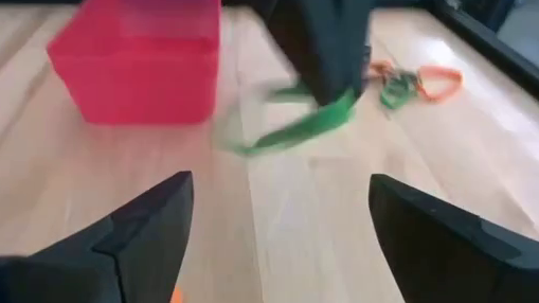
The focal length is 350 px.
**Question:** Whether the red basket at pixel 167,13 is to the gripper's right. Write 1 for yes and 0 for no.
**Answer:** 0

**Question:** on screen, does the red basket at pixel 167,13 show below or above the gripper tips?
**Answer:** above

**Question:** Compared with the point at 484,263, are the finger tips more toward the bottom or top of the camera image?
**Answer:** top

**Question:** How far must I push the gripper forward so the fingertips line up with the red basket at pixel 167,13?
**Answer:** 32.3 cm

